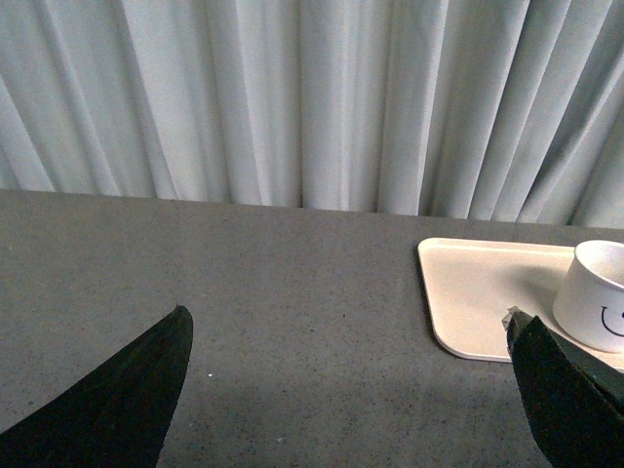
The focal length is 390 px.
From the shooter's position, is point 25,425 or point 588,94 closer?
point 25,425

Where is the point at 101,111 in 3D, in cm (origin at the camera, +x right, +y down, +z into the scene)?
(-35.3, -21.6, 65.0)

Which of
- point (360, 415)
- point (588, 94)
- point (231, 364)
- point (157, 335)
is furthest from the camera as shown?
point (588, 94)

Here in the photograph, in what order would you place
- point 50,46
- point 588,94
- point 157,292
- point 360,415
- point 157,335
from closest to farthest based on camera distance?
point 157,335, point 360,415, point 157,292, point 588,94, point 50,46

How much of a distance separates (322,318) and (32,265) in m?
0.420

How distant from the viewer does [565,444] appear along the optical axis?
3.10 inches

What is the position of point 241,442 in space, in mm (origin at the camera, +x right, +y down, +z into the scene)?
(-59, 168, 322)

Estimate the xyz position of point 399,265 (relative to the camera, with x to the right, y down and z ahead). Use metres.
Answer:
(0.124, 0.037, 0.554)

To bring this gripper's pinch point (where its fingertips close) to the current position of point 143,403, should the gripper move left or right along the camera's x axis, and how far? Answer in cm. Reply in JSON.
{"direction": "left", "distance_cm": 4.2}

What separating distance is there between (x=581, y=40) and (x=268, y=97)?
432mm

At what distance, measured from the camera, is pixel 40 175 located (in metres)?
0.733

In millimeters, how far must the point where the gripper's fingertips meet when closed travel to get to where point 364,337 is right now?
341

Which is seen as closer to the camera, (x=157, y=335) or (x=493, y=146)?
(x=157, y=335)

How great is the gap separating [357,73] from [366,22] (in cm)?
6.8

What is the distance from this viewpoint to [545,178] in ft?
2.042

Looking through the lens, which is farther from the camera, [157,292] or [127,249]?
[127,249]

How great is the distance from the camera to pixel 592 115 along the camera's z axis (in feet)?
1.799

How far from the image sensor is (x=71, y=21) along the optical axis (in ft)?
1.856

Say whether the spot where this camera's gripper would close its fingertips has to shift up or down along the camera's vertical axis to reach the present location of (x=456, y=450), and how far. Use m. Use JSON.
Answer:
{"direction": "down", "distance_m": 0.153}

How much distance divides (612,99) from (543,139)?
10.1 cm

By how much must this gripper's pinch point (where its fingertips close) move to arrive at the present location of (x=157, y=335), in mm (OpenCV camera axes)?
(-43, 0, -17)

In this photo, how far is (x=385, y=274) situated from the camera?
53.7cm

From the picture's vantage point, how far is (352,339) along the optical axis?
427 millimetres

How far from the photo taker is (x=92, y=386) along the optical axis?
70 mm

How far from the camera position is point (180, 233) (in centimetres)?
63.3

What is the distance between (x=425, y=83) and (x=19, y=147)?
704 mm
